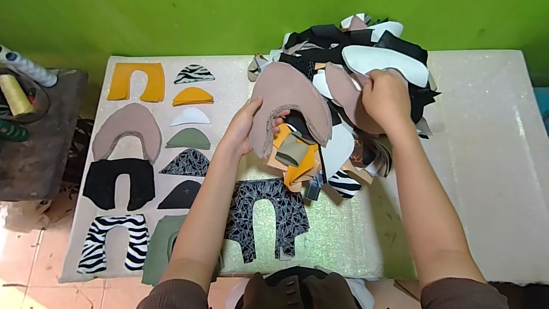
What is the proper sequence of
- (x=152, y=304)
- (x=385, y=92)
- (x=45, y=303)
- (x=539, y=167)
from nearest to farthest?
(x=152, y=304), (x=385, y=92), (x=539, y=167), (x=45, y=303)

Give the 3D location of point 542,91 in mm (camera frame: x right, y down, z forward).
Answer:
(878, -208, 784)

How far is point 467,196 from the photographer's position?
0.604 m

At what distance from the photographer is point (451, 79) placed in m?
0.653

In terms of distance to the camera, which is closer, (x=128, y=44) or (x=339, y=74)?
(x=339, y=74)

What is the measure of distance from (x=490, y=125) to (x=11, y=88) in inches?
49.15

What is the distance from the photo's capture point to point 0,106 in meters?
0.610

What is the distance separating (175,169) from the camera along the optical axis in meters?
0.622

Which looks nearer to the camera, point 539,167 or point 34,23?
point 539,167

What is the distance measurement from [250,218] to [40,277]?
4.606 feet

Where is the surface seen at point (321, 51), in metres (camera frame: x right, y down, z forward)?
(0.097, -0.212, 0.493)

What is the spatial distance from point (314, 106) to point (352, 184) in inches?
6.53

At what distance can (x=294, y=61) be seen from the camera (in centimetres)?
48.6

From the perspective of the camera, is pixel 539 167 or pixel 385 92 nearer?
pixel 385 92

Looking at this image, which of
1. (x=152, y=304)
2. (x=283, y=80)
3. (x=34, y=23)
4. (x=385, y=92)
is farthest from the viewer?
(x=34, y=23)

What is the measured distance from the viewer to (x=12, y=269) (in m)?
1.198

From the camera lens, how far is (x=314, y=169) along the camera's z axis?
478mm

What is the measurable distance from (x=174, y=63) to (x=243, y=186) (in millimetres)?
421

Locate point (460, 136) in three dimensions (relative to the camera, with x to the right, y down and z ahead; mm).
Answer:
(483, -48, 621)

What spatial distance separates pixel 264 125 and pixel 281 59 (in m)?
0.160

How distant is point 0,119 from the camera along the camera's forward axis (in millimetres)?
601

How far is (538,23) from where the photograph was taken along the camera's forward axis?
612 mm

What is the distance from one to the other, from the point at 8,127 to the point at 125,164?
30.2 cm
